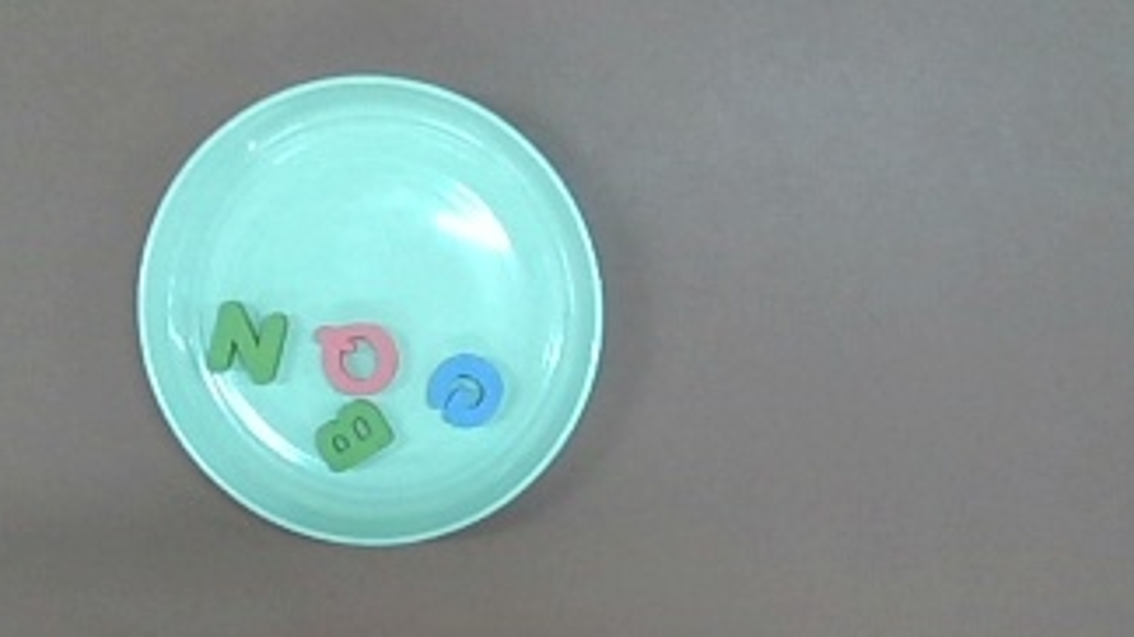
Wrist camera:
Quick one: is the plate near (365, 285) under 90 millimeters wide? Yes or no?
no
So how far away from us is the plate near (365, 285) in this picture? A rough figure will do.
60 centimeters
